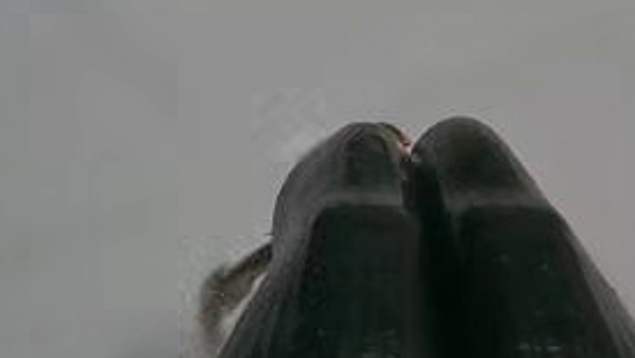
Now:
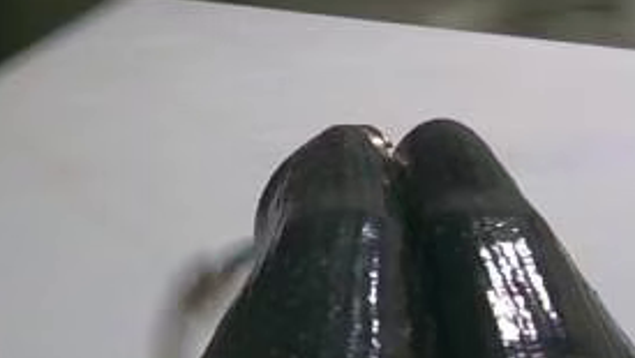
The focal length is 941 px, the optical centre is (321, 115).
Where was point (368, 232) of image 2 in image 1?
on the gripper
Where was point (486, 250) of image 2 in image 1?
on the gripper
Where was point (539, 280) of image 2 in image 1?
on the gripper
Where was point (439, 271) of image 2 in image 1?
on the gripper
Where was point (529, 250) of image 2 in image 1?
on the gripper
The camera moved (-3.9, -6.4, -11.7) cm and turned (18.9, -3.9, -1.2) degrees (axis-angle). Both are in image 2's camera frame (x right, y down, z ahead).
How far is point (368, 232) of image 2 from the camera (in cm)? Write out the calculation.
Same point in image 1: it moves with the camera, so can't triangulate
Depth: about 7.2 cm
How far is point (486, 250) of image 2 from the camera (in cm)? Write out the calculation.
Same point in image 1: it moves with the camera, so can't triangulate
Depth: about 7.1 cm
